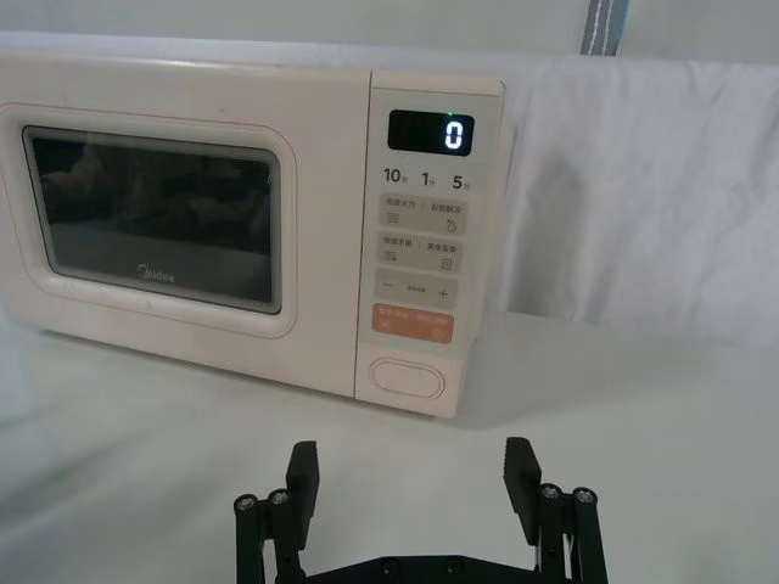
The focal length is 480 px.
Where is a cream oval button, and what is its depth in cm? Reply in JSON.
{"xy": [407, 377], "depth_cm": 36.2}
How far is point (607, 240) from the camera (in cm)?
62.1
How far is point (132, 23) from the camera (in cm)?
85.1
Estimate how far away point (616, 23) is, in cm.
63.0
